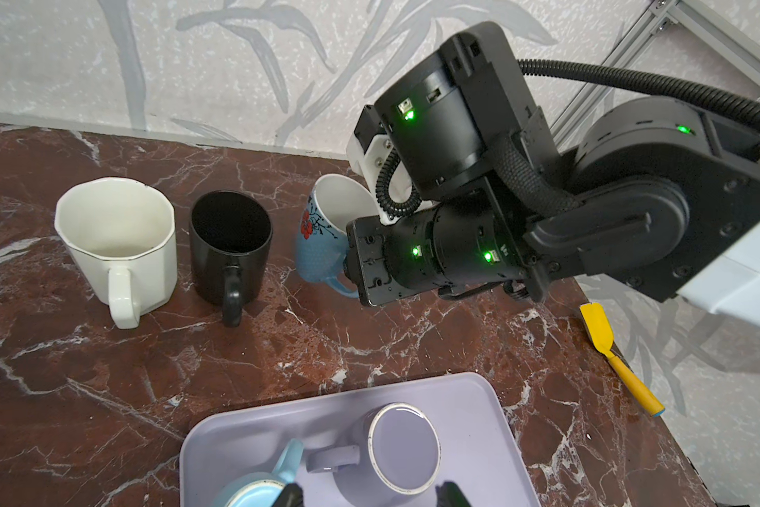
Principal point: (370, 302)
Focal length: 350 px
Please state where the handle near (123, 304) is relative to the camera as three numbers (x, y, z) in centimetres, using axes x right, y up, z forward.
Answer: (-19.5, 0.0, 27.4)
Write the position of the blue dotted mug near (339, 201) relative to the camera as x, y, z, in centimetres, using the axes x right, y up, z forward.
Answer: (-3.5, 10.9, 39.3)
